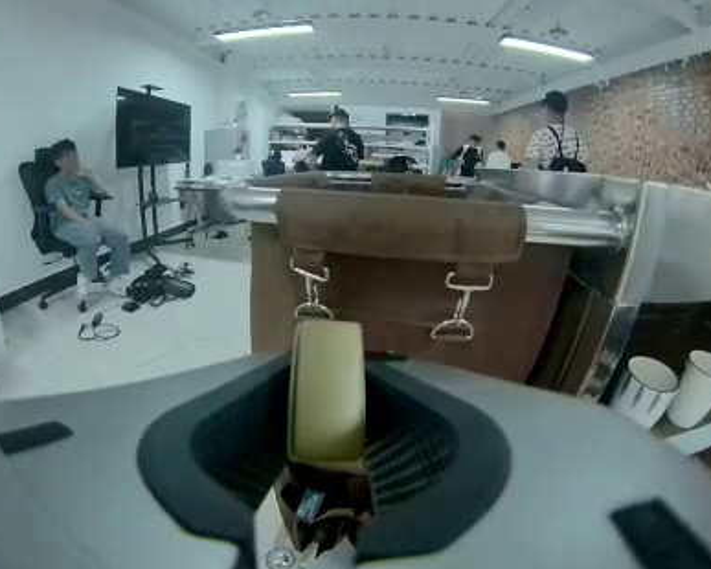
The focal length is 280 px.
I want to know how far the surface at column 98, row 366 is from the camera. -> Approximately 132.4 cm
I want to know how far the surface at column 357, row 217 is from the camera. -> Approximately 16.8 cm
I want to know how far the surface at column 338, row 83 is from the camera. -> Approximately 396.8 cm
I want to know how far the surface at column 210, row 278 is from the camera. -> Approximately 258.5 cm
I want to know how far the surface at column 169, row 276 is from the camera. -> Approximately 235.1 cm
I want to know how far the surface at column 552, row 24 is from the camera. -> Approximately 179.8 cm
